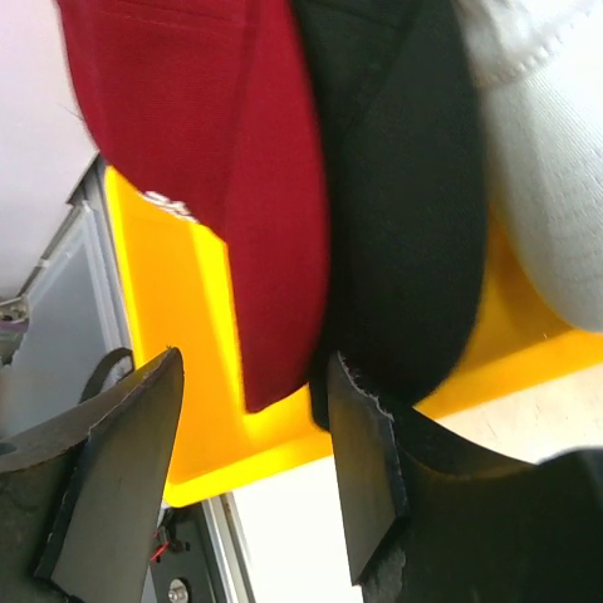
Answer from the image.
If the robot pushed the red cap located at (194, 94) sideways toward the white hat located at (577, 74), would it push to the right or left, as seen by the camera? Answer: Right
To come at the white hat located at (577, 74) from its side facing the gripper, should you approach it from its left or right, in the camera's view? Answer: Left
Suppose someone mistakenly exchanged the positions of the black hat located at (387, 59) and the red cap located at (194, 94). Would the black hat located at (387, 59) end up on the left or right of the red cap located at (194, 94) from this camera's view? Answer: Left
